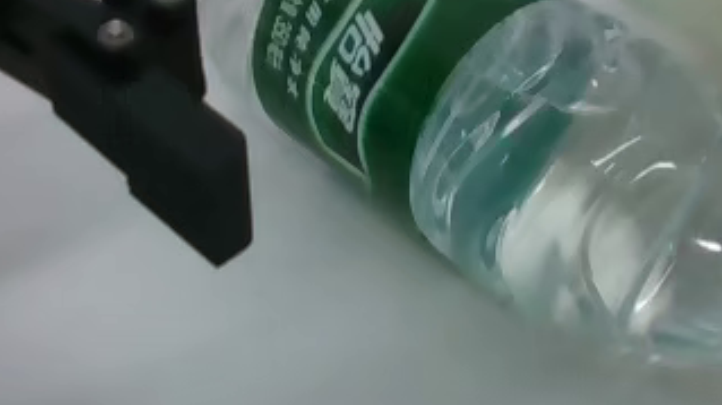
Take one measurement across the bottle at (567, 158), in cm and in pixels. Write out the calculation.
Actual span: about 5.9 cm
Edge pixels: (500, 296), (631, 28)
Span in pixels = sqrt((631 - 500)^2 + (296 - 28)^2) = 298 px
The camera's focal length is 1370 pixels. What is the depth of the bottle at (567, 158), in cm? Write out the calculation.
Distance from the camera = focal length * actual span / span in pixels = 1370 * 5.9 / 298 = 27.1 cm
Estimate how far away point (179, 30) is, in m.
0.200
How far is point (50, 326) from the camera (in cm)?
31.4
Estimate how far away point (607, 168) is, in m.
0.256
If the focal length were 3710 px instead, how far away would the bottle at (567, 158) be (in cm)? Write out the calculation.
Distance from the camera = focal length * actual span / span in pixels = 3710 * 5.9 / 298 = 73.5 cm
